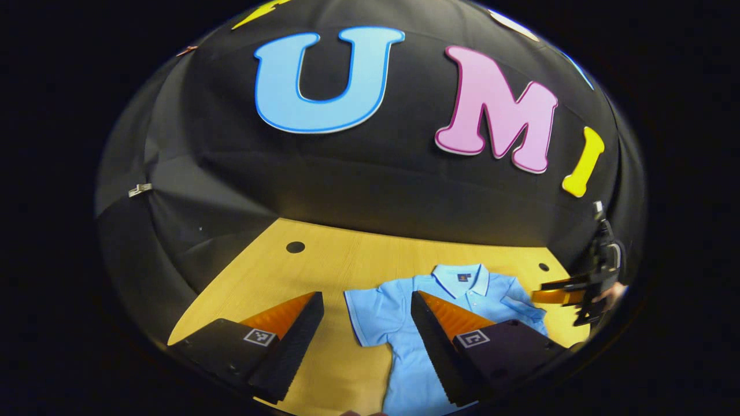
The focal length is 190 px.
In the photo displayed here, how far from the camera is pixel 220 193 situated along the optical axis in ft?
1.608

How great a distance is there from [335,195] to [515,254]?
67.1 centimetres

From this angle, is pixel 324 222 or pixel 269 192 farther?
pixel 324 222

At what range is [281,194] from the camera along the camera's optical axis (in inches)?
19.37

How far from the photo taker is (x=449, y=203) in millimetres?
461

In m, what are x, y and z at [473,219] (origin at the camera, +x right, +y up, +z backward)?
(0.289, -0.026, -0.492)

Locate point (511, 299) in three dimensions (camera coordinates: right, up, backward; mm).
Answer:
(356, -258, -330)

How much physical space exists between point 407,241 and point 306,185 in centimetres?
36.3

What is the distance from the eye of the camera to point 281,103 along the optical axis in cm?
30.7

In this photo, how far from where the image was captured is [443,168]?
1.292ft

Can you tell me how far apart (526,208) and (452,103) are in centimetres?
42.0

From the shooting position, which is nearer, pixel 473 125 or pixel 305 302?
pixel 305 302

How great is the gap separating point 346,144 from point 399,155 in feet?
0.381

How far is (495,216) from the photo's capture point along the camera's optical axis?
47.5 centimetres

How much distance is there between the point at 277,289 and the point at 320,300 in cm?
28.1

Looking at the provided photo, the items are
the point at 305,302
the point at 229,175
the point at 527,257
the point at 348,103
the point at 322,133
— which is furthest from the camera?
the point at 527,257

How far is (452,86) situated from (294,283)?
587 millimetres

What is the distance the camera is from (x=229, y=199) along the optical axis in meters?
0.506

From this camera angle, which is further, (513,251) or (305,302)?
(513,251)

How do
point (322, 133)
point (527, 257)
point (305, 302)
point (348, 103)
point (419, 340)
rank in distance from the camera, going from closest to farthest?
1. point (305, 302)
2. point (419, 340)
3. point (348, 103)
4. point (322, 133)
5. point (527, 257)

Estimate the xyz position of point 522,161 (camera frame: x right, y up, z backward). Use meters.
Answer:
(0.374, 0.144, -0.342)

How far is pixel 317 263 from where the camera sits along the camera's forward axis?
44.6cm

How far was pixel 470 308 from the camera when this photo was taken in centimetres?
33.0
